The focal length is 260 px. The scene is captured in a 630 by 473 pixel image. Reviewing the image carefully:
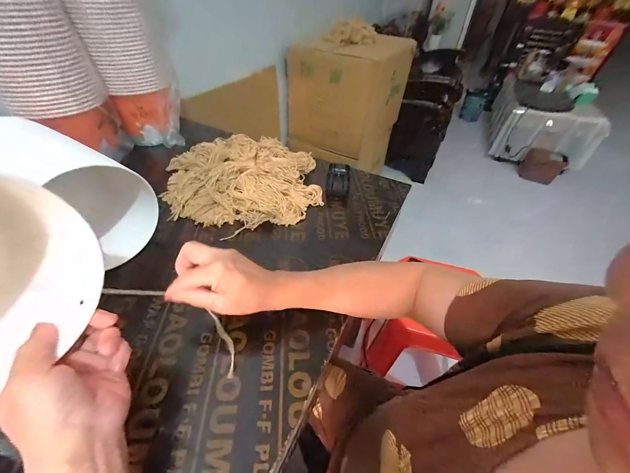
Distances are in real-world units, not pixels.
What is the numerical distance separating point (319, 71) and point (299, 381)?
138.6 centimetres

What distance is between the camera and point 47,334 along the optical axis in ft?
0.754

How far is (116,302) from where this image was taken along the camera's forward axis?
376 millimetres

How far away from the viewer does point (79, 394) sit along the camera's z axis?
0.681ft

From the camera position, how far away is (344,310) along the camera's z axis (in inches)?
14.13

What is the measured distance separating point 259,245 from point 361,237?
0.188 meters

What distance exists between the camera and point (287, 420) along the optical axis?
0.942ft

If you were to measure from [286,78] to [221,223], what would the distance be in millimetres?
1048

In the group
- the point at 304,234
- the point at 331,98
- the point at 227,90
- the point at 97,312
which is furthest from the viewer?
the point at 331,98

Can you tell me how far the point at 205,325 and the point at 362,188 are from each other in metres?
0.423

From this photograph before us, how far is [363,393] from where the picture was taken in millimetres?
531

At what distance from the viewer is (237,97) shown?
1.309m

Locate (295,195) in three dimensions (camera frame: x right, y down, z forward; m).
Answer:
(-0.039, -0.084, 0.541)

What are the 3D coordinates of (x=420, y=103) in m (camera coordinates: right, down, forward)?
(0.879, -1.109, 2.203)

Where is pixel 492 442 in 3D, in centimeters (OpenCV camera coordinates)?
(12.9, 14.9, 19.2)

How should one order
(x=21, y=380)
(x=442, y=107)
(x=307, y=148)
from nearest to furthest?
(x=21, y=380)
(x=307, y=148)
(x=442, y=107)

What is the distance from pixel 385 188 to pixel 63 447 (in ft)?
1.994

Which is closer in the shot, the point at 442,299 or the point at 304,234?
the point at 442,299

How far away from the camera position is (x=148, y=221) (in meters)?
0.437

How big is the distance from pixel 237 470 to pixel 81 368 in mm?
173

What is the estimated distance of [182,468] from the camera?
0.839 ft

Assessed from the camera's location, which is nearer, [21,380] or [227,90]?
[21,380]

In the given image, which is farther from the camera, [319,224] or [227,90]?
[227,90]
